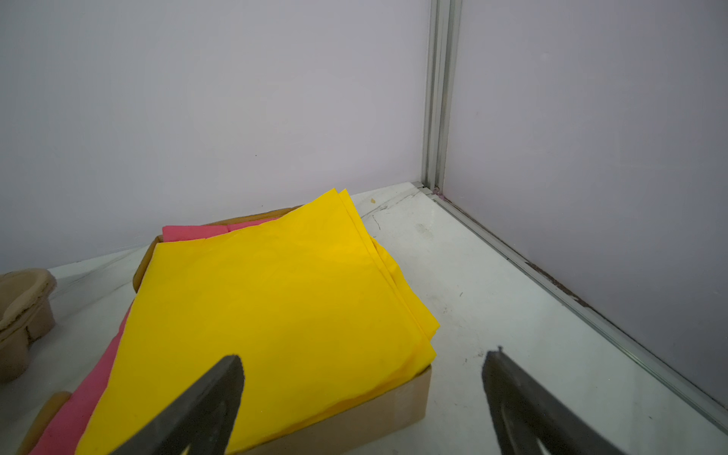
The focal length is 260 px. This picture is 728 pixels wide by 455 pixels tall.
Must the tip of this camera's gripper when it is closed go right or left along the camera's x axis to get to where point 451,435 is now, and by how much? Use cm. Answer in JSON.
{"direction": "right", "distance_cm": 6.0}

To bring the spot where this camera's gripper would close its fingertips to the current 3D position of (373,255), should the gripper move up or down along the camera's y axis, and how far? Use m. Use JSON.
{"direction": "up", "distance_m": 0.021}

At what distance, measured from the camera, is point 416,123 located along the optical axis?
1.486 feet

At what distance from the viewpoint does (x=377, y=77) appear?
394 mm

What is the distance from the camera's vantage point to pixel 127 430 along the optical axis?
0.433ft

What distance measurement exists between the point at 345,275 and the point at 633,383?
21.9 cm

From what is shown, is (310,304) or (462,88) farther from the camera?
(462,88)

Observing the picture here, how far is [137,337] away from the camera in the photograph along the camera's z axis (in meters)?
0.176

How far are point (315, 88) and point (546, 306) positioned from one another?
0.372 metres

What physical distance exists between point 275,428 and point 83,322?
257mm

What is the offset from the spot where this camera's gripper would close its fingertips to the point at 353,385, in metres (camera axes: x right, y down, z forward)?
(-0.002, 0.037, 0.051)

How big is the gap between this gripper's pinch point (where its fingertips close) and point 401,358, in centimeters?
6.4

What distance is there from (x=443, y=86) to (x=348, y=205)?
268 mm

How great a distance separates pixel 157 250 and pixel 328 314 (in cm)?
18.4

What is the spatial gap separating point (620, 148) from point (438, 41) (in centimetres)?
26.9

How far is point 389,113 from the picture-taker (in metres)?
0.427

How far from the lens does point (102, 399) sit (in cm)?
14.4

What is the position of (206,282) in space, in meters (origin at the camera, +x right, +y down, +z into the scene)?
(-0.129, 0.049, 0.215)

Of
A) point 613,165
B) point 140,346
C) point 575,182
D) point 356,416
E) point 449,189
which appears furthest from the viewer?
point 449,189

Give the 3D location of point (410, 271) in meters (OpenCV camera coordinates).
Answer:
(0.056, 0.053, 0.284)

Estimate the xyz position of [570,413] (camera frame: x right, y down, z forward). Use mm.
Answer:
(53, 45, 64)

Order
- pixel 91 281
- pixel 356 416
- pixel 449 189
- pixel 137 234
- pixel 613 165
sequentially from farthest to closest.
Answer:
pixel 449 189, pixel 137 234, pixel 91 281, pixel 613 165, pixel 356 416

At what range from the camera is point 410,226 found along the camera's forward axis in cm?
35.3

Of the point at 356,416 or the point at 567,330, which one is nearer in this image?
the point at 356,416

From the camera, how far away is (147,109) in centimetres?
31.6

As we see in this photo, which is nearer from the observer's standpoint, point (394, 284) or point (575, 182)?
point (394, 284)

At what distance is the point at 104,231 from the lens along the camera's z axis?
361 millimetres
